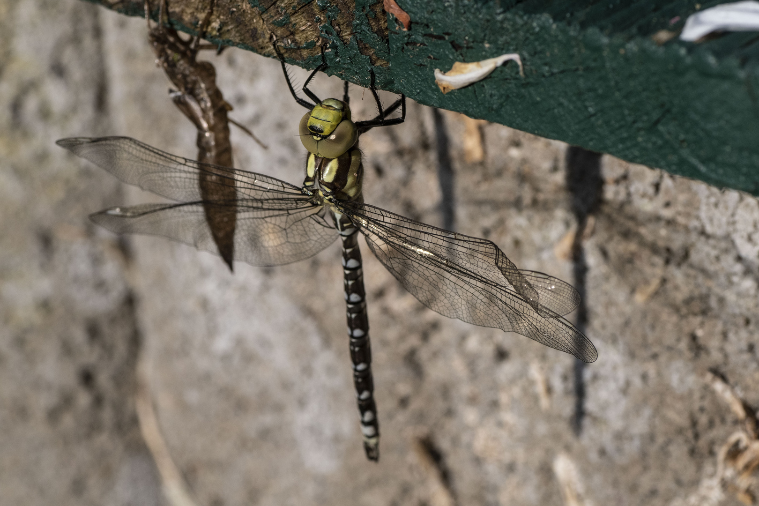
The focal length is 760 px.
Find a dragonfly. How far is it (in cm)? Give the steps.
Location: (326, 220)
Edge pixels: (57, 141), (596, 353)
Size in pixels = √((596 - 57)² + (353 - 141)²) = 579 px
Actual size ≈ 10.4 cm
Distance = focal length × actual size / size in pixels = 760 × 10.4 / 579 = 13.7 cm
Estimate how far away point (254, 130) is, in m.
0.172
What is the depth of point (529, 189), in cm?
14.5
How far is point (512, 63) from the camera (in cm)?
9.2
